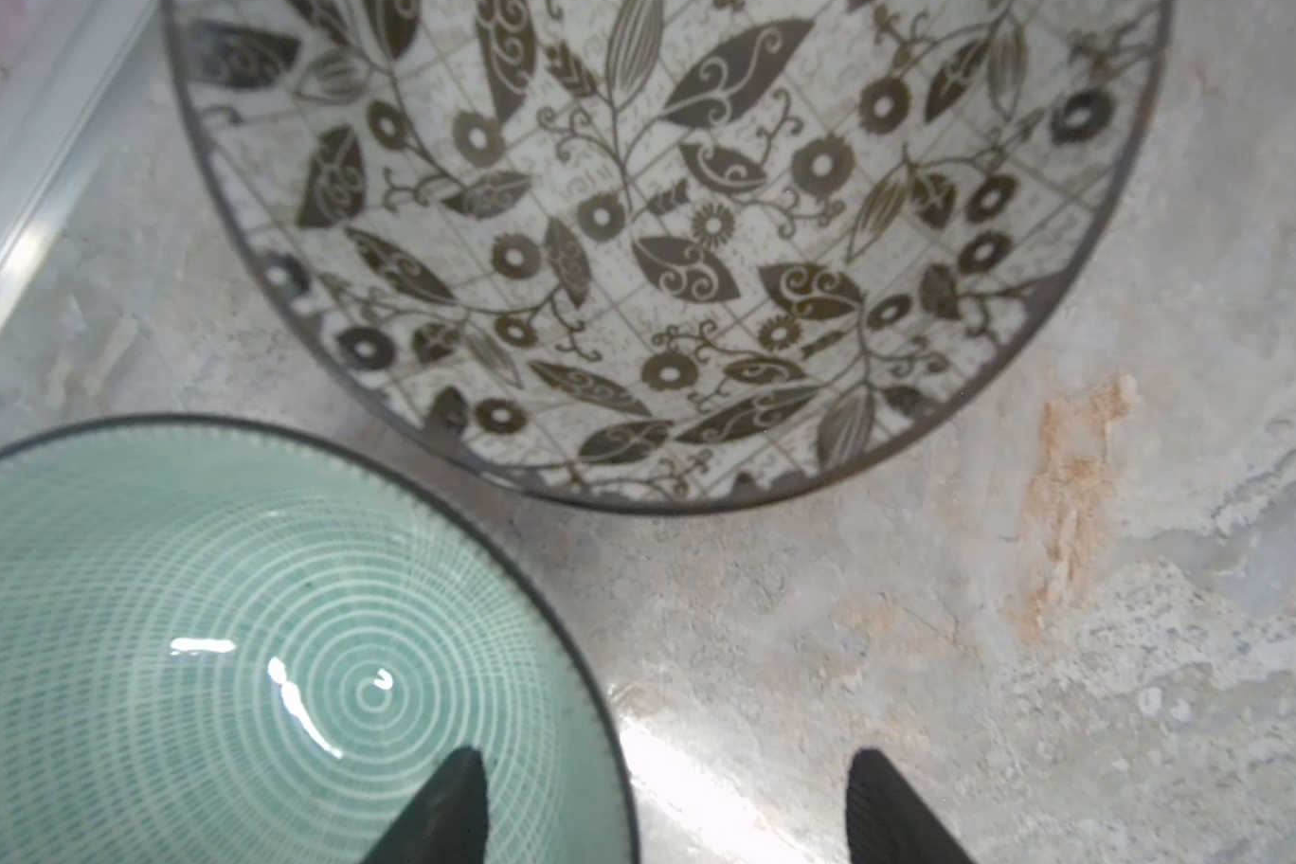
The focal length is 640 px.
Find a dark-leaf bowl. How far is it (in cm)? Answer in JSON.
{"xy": [665, 159], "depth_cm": 11.9}
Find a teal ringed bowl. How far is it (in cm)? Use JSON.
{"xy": [172, 671], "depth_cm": 12.7}
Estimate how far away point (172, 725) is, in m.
0.127
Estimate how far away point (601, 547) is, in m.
0.140
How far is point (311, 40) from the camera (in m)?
0.087
